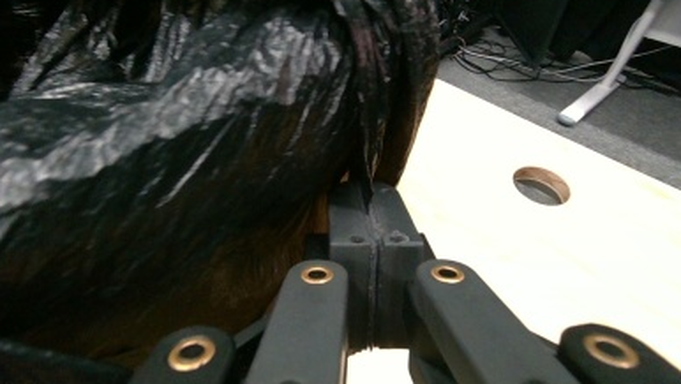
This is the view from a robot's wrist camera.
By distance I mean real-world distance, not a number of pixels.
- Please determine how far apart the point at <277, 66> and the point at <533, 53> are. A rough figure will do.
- about 180 centimeters
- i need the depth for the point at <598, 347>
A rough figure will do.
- about 5 centimeters
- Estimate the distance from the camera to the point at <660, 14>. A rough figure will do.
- about 142 centimeters
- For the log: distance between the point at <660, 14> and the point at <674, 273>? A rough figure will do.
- about 162 centimeters
